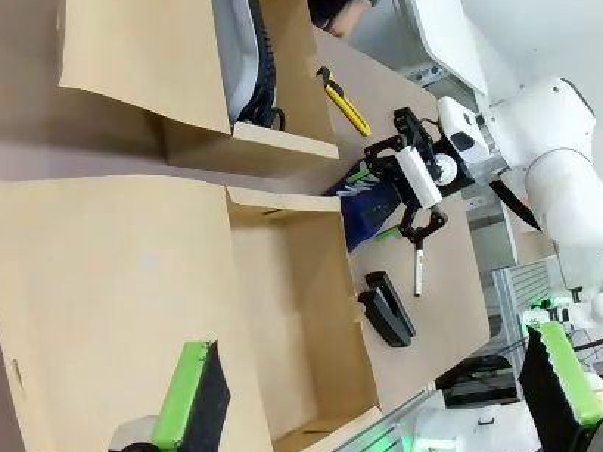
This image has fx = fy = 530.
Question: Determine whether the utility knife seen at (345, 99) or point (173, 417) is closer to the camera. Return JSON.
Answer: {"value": "point (173, 417)"}

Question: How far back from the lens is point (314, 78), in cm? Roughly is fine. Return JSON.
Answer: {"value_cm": 62}

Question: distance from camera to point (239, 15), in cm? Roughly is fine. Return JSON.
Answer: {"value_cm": 49}

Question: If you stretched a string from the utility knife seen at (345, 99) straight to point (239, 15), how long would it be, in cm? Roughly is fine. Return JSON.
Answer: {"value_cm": 37}

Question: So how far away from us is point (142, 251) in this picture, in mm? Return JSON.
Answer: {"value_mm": 350}

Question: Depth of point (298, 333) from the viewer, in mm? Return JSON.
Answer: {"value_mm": 601}

